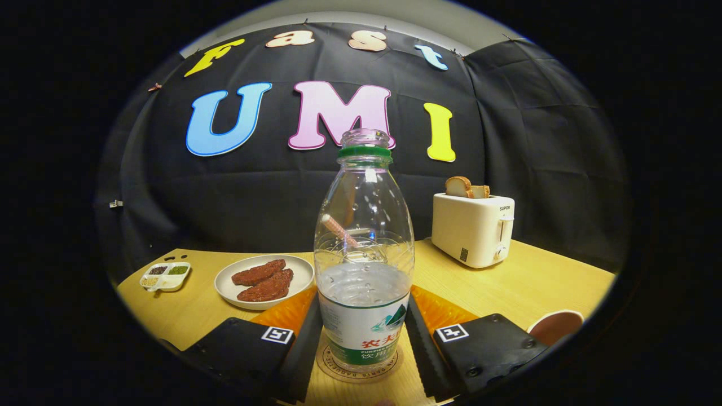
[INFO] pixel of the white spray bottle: white spray bottle not visible
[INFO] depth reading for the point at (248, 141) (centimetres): 43
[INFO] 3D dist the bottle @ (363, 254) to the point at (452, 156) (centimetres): 73
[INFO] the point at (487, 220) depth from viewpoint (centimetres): 30
